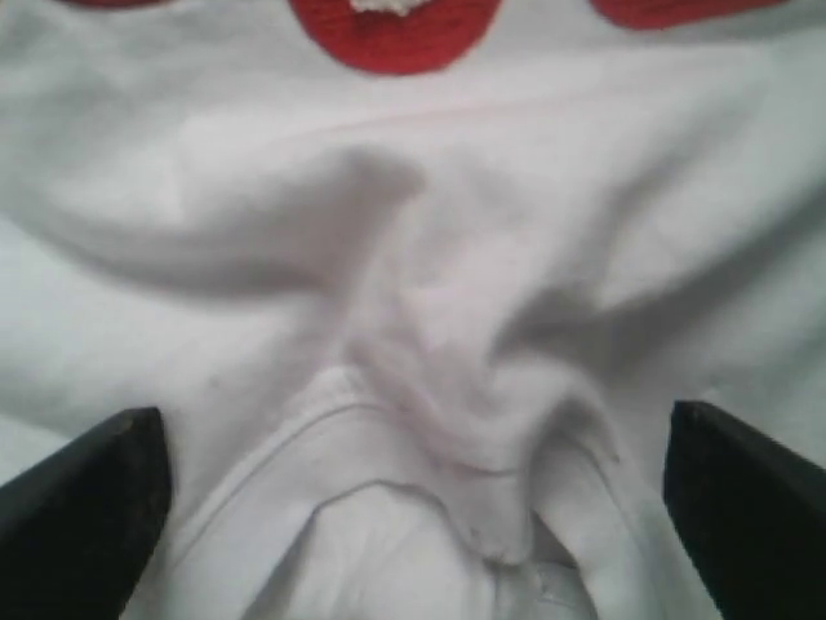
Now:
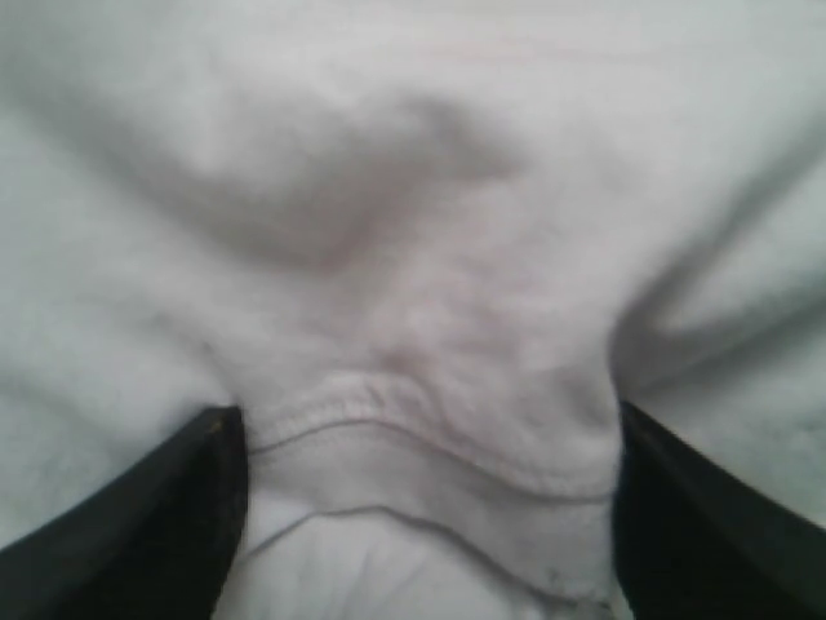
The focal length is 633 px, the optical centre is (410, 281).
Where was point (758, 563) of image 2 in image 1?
on the gripper
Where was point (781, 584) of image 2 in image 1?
on the gripper
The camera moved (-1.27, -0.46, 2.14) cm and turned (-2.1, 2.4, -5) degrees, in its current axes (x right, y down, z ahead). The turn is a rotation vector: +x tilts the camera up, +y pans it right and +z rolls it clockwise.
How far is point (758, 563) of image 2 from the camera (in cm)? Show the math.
Same point in image 1: it moves with the camera, so can't triangulate
Depth by eye ≈ 6.7 cm
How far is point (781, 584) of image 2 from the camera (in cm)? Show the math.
Same point in image 1: it moves with the camera, so can't triangulate
Depth by eye ≈ 6.3 cm
